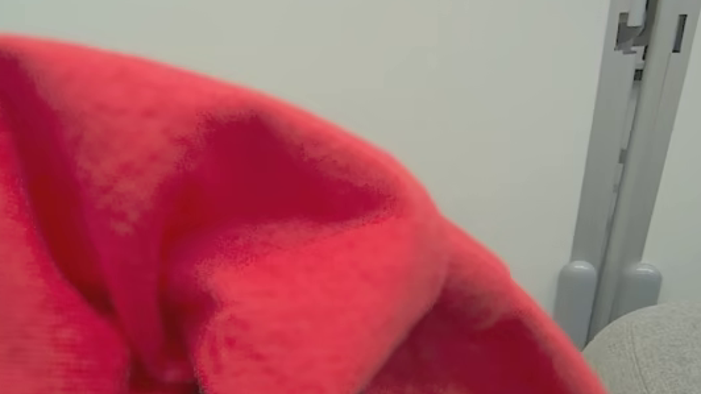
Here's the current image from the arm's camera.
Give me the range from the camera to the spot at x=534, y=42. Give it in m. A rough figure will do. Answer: 0.69 meters
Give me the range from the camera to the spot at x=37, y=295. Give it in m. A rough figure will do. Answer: 0.08 meters
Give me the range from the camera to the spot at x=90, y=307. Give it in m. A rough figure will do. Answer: 0.08 meters
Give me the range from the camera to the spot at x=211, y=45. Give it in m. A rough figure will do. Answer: 0.72 meters
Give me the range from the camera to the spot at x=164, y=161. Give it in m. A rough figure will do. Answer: 0.08 meters
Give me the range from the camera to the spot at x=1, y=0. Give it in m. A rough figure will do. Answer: 0.73 meters
